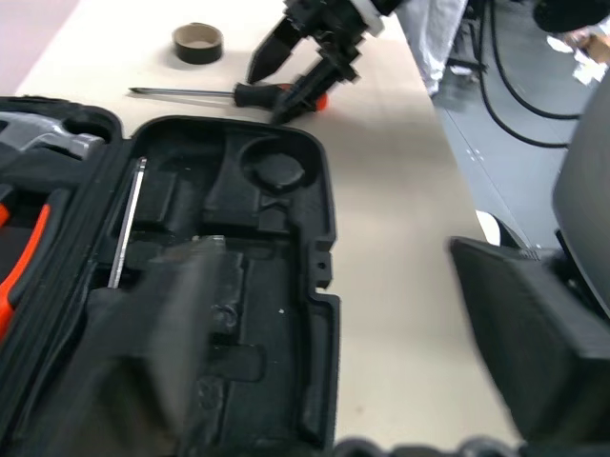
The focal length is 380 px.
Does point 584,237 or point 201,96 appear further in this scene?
point 201,96

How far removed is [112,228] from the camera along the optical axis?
218mm

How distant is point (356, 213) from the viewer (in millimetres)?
277

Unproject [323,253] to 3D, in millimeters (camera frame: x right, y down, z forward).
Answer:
(11, 13, 219)

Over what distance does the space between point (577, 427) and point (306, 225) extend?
0.596ft

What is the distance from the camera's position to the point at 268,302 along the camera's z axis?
22.0cm

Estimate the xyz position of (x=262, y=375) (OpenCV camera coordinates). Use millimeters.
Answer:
(-22, 75, 195)

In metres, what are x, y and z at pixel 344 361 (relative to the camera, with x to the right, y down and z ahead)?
(0.022, 0.072, 0.209)

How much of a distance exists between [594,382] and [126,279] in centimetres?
20.1

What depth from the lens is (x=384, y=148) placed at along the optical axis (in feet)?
1.072

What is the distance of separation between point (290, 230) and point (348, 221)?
1.96 inches

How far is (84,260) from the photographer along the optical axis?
0.199 meters

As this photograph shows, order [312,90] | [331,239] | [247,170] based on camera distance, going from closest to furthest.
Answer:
[331,239] → [247,170] → [312,90]

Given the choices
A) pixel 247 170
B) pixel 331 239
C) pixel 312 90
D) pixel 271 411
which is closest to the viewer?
pixel 271 411

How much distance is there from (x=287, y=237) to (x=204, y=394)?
0.107 m

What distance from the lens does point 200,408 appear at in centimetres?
16.8

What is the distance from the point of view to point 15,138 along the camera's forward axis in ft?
0.822

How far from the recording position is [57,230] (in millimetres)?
209

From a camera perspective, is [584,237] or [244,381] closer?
[244,381]

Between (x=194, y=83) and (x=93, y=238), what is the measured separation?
20.5cm

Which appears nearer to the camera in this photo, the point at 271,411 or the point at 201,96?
the point at 271,411

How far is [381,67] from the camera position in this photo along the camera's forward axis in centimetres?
41.3

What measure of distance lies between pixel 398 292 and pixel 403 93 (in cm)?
23.5
